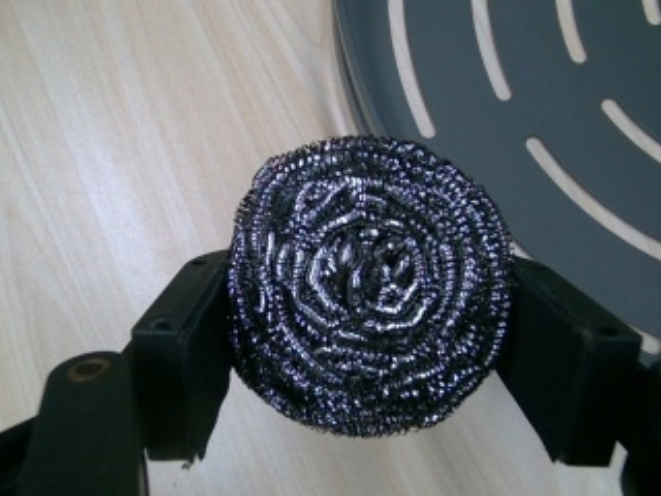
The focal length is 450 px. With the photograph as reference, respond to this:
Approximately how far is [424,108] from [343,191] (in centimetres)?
15.7

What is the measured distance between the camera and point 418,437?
0.642 ft

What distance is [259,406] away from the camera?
0.647ft

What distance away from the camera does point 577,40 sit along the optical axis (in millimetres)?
213

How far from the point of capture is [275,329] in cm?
6.9

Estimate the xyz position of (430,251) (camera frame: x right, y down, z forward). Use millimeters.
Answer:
(15, 0, 69)

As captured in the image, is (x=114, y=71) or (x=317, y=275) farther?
(x=114, y=71)

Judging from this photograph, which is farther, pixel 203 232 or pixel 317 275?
pixel 203 232

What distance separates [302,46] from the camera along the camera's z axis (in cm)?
21.5

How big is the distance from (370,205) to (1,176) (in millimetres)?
216

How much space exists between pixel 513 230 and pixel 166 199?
0.159 m

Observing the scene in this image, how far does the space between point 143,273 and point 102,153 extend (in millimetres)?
61

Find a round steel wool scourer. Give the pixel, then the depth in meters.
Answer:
[370,282], 0.067 meters

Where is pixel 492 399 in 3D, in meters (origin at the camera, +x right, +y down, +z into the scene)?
(0.070, 0.066, 0.197)

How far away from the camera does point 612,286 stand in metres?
0.200

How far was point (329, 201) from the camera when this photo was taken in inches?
2.73

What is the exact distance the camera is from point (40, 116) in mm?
211

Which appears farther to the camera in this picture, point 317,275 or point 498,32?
point 498,32
